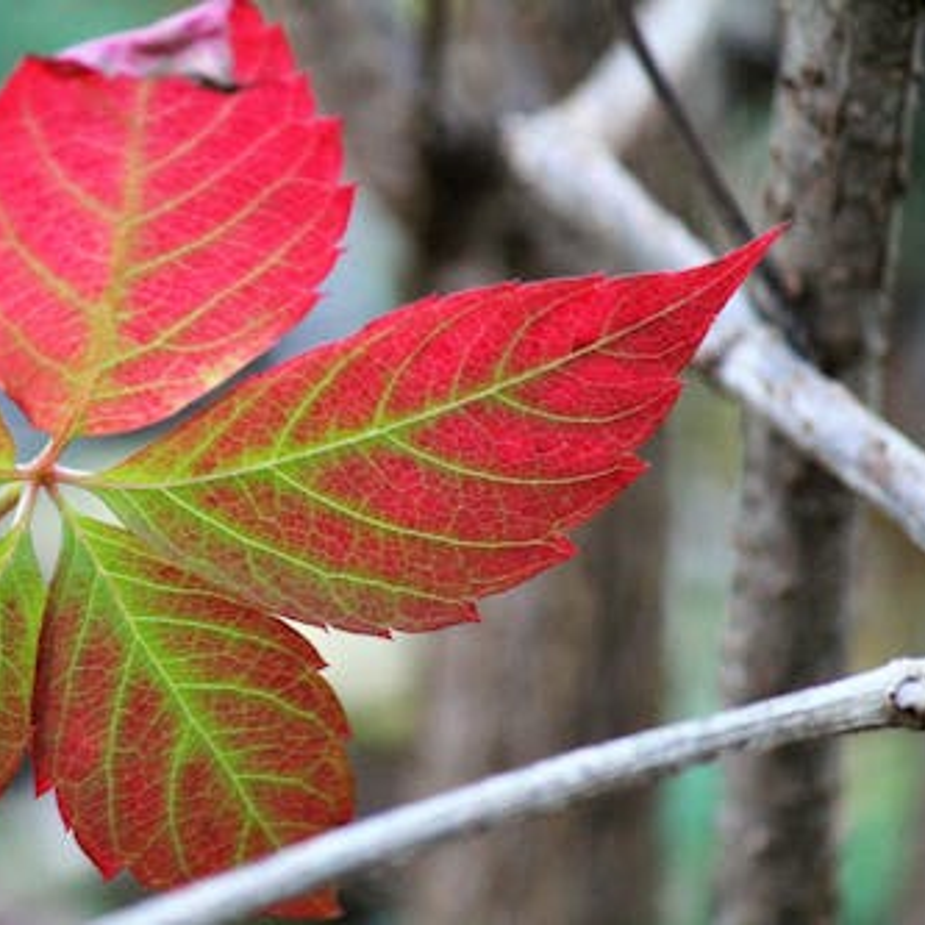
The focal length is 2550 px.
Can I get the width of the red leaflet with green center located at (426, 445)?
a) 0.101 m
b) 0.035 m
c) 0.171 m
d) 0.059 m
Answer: b
